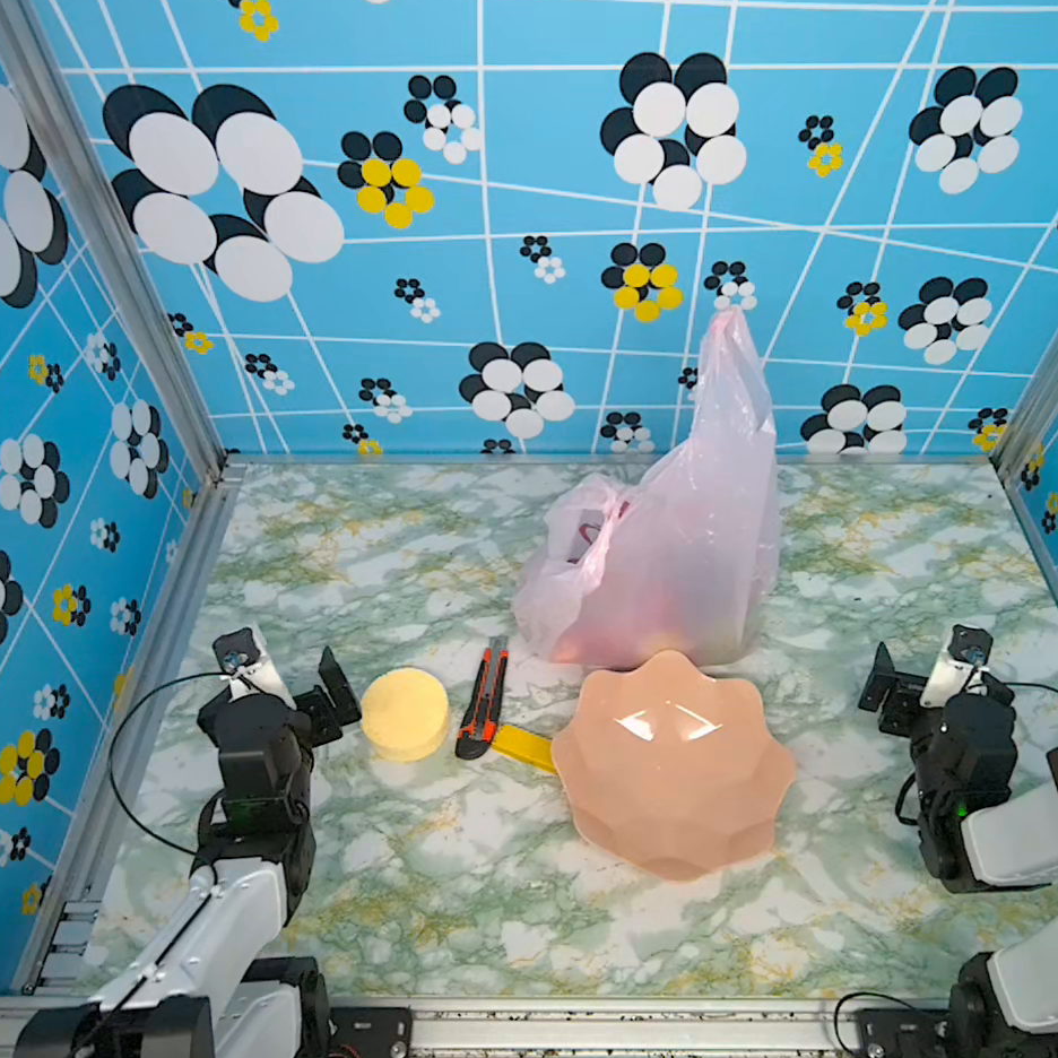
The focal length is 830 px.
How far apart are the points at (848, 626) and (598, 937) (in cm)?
48.5
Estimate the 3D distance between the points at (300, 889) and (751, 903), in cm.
44.8
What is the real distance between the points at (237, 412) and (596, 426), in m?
0.522
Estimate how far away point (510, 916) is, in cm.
83.1
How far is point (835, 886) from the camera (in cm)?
85.0
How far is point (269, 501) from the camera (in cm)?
118.8
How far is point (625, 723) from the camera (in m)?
0.938
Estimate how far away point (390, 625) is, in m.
1.057
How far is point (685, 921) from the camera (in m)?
0.828
